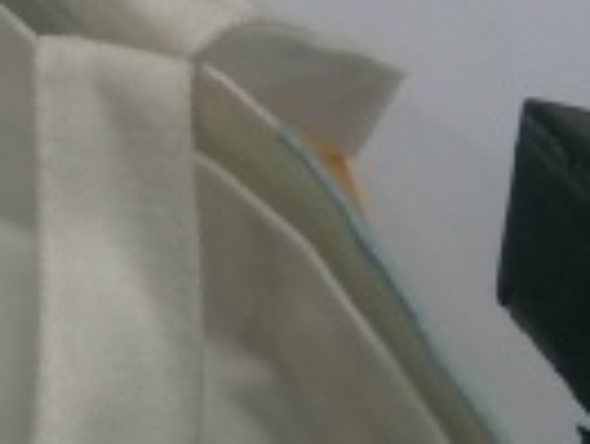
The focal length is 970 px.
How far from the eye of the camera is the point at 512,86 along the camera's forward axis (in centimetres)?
31.4

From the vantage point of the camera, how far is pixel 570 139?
0.316ft

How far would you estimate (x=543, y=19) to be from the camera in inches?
13.01

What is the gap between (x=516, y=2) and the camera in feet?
1.093

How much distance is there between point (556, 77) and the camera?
0.318 meters

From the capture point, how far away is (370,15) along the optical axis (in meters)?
0.322

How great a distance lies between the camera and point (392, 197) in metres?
0.288

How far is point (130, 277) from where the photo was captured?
0.360 ft

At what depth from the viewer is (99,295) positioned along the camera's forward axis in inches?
4.21
